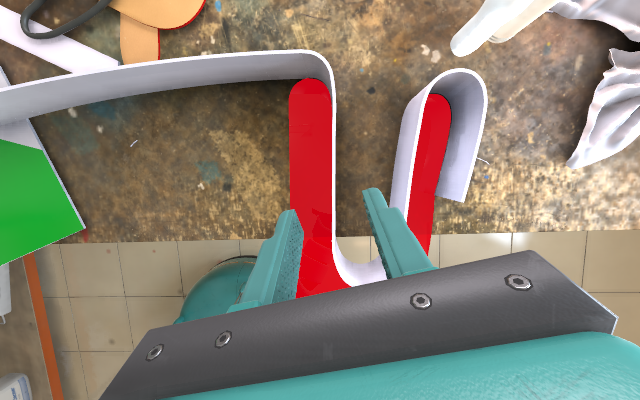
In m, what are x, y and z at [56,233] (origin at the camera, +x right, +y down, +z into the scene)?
(-0.342, 0.043, 0.307)

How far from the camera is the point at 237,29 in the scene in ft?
0.874

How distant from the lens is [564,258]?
1.021 meters

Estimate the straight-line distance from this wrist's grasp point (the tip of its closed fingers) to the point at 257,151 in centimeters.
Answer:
16.8

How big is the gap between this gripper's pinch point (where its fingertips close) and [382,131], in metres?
0.161

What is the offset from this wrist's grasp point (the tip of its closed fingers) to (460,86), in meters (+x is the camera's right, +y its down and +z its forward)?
(0.127, -0.117, 0.074)

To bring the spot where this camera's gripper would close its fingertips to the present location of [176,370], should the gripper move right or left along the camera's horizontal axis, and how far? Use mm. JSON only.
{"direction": "left", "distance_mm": 42}

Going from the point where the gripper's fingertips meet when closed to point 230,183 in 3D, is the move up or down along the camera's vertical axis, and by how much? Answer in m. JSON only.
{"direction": "up", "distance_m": 0.028}

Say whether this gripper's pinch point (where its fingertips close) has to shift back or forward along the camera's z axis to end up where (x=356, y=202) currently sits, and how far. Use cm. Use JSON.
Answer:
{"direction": "forward", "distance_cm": 13.1}

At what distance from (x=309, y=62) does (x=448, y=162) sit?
177mm

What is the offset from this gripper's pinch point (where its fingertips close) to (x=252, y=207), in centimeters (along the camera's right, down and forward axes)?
(-9.1, 0.1, 14.0)

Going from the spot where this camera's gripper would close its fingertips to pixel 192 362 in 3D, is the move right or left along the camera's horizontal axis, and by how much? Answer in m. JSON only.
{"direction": "left", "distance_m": 0.039}

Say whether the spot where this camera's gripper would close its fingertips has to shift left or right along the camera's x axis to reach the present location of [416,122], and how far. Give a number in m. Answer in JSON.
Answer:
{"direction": "right", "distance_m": 0.080}

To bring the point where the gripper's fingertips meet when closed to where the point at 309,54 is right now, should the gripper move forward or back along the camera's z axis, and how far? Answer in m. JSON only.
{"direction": "forward", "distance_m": 0.058}

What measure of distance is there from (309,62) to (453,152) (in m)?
0.173

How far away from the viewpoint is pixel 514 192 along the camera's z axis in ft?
0.889

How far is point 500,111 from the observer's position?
261 mm

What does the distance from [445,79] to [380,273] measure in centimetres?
20.0

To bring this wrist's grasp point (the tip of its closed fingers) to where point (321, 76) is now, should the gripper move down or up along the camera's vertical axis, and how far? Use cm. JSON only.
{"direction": "up", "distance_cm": 13.9}

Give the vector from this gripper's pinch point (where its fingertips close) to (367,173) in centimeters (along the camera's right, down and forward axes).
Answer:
(4.8, -3.9, 12.6)
